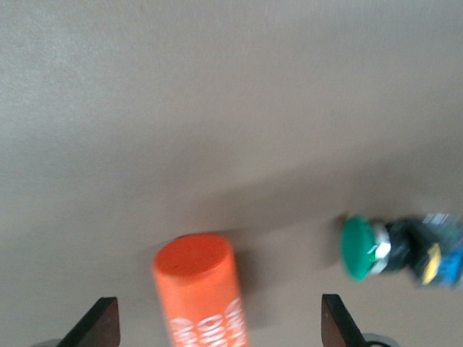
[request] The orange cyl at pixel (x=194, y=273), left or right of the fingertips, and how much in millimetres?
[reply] 16 millimetres left
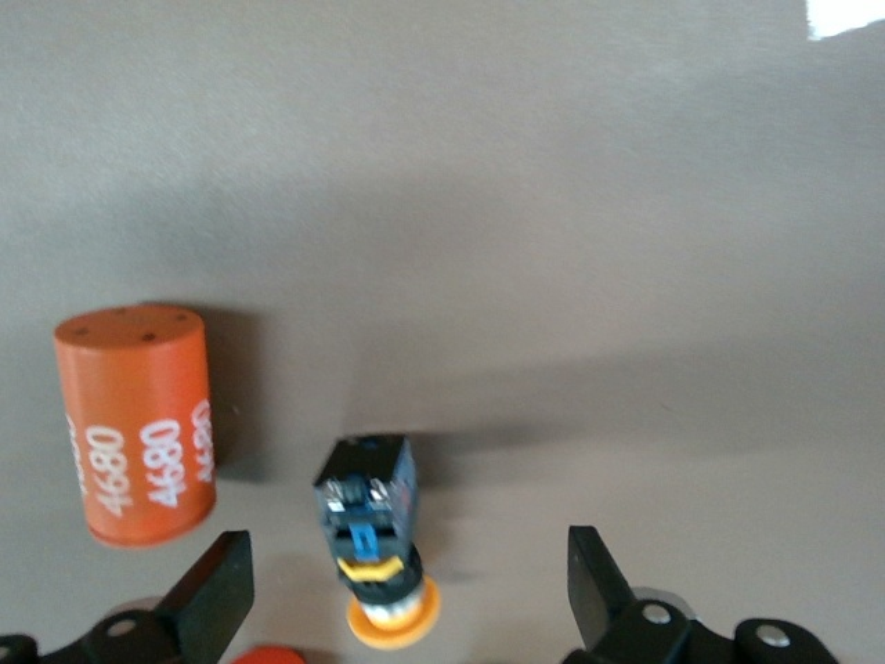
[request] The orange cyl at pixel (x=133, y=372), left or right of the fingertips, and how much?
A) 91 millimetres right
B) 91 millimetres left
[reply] B
